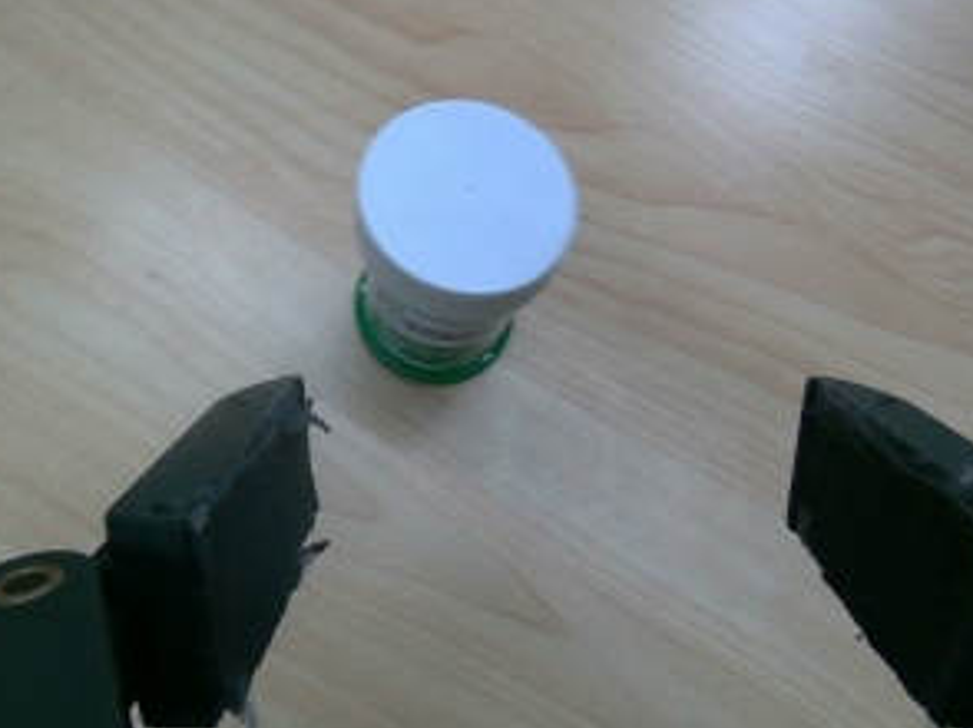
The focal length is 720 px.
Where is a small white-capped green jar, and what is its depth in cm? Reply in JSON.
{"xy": [461, 236], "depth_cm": 12.6}
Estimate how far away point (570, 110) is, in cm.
20.4
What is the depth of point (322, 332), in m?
0.171
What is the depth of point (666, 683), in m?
0.161
